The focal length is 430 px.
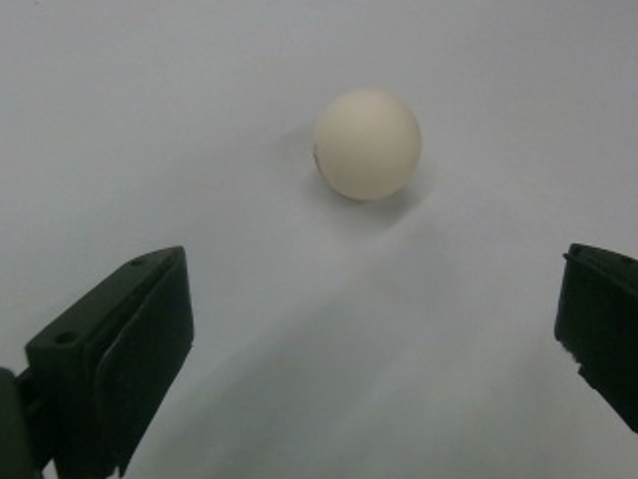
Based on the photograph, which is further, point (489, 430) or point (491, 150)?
point (491, 150)

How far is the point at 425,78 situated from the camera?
22.1 cm

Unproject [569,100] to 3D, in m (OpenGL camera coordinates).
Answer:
(0.133, 0.073, -0.224)

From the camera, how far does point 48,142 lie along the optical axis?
173mm

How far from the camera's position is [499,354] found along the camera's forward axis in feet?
0.47

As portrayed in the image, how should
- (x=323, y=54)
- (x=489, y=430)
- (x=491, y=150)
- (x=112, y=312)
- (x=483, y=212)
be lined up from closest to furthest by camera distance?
(x=112, y=312) < (x=489, y=430) < (x=483, y=212) < (x=491, y=150) < (x=323, y=54)

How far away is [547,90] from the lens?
22.6cm

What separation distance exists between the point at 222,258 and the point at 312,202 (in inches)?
1.63

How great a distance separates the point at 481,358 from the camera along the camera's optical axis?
141 mm

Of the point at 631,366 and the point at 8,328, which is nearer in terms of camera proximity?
the point at 631,366

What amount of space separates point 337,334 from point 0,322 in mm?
103

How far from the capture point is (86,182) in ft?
0.54

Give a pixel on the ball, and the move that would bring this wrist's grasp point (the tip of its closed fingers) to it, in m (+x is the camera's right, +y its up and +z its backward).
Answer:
(369, 144), offset (0.004, 0.039, -0.032)

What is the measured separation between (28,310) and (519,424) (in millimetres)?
155

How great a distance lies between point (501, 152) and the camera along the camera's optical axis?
19.6 centimetres

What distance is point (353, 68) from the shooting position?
0.22 m

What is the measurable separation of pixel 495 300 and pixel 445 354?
3.0cm

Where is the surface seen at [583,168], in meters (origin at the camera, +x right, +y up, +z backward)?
(0.123, 0.033, -0.196)
